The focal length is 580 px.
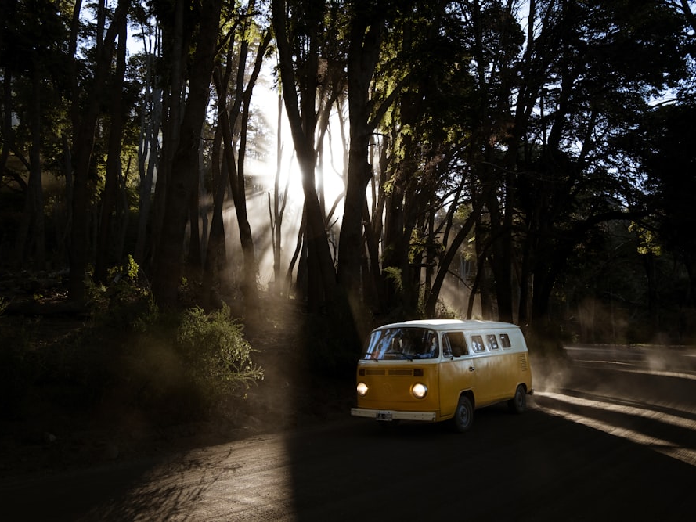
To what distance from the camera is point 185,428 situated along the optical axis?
924 cm

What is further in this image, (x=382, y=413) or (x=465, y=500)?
(x=382, y=413)

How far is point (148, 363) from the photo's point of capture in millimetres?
9218

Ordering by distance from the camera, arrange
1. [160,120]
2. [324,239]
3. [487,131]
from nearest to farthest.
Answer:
[324,239]
[487,131]
[160,120]

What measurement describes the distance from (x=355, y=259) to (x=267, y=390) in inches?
195

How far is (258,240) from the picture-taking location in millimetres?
59729

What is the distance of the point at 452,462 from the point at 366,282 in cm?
1373

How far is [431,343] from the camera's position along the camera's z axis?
9864 millimetres

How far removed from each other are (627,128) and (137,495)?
22.5m

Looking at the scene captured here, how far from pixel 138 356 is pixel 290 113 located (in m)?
8.26

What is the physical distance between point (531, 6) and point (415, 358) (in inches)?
703

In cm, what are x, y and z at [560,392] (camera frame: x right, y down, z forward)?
(620, 382, 1685)

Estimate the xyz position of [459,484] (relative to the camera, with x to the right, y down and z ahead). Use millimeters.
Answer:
(1256, 2519, 6557)

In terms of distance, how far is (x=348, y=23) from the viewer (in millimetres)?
17282

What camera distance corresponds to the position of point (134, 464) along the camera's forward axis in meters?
7.66

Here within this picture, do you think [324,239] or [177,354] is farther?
[324,239]

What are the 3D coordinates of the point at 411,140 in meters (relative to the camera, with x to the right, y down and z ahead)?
(2.18, -4.14, 19.96)

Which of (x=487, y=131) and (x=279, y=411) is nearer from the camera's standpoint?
(x=279, y=411)

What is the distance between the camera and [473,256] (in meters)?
42.3

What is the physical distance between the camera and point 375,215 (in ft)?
75.2

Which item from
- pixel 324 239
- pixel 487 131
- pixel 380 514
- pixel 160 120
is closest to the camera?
pixel 380 514

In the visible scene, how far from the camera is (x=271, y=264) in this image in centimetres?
5796

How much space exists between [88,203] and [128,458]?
33.3 meters
